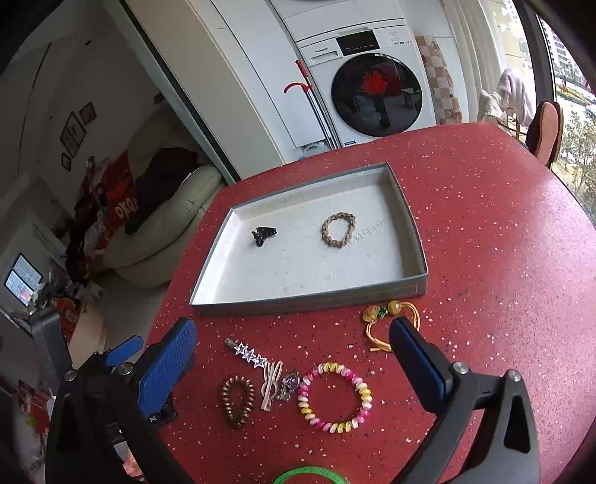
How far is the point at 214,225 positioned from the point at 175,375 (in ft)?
1.479

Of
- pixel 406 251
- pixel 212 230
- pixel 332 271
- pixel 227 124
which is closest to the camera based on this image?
pixel 406 251

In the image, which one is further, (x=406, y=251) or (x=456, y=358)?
(x=406, y=251)

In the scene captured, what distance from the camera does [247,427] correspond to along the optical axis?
0.182 m

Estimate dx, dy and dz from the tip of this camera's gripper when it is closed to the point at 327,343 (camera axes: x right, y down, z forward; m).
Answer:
(0.035, 0.052, 0.086)

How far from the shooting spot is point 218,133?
3.151 ft

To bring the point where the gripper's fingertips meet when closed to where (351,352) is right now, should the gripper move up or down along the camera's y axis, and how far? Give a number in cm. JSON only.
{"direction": "down", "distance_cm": 5.6}

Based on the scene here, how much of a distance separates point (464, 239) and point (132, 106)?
8.465 ft

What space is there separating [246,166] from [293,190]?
0.839 meters

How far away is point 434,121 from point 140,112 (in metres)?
2.414

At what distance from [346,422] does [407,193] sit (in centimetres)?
30.1

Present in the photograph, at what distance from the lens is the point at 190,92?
0.787 metres

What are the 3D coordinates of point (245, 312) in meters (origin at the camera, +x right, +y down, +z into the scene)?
(-0.056, 0.071, 0.271)

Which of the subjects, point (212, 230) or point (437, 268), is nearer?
point (437, 268)

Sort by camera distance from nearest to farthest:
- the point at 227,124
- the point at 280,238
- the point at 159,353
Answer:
1. the point at 159,353
2. the point at 280,238
3. the point at 227,124

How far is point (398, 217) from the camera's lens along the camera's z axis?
0.272 meters

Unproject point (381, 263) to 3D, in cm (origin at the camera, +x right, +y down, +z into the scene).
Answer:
(10.0, 1.0, 24.2)

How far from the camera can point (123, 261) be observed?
1.156 metres

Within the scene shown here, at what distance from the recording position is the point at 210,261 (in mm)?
345

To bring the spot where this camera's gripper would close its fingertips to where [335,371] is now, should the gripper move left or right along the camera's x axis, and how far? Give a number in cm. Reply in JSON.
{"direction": "right", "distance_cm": 4.0}

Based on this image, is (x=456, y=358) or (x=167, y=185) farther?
(x=167, y=185)

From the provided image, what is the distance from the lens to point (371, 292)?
20.3 centimetres

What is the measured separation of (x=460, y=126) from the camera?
351 millimetres

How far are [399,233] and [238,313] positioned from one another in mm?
223

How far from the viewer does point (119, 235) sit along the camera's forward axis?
1.166 m

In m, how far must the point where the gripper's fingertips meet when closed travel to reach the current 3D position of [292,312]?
0.128

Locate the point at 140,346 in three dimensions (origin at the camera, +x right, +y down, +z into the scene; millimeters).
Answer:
(-186, 113, 221)
